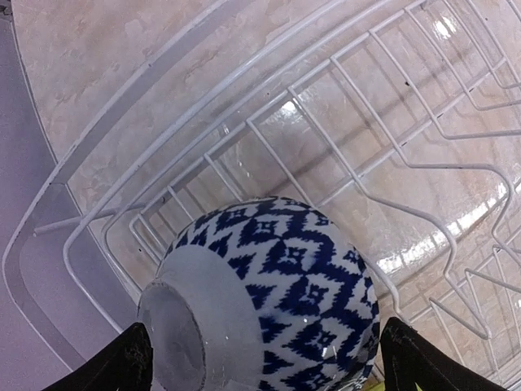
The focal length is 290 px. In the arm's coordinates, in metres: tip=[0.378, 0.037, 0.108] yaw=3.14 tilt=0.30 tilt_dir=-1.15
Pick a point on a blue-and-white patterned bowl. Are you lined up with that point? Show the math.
Blue-and-white patterned bowl: at (269, 285)
Spot straight below the gripper: (265, 338)
Gap right in the image ≈ 0.002 m
Gap up in the image ≈ 0.023 m
Image right, in the arm's axes = (cos(yaw), sin(yaw)) = (cos(3.14), sin(3.14)) = (-1.000, 0.002)
Image up, in the arm's axes = (-sin(yaw), cos(yaw)) = (-0.002, -1.000)
Move = gap right * image right + gap up * image up = 0.002 * (-1.000, 0.002) + 0.023 * (-0.002, -1.000) = (-0.002, -0.023) m
New position = tip + move = (0.378, 0.037) + (-0.002, -0.023) = (0.376, 0.014) m
Length of the move = sqrt((-0.002)^2 + (-0.023)^2) = 0.023 m
Lined up (within 0.02 m)? 0.023 >= 0.02, so no
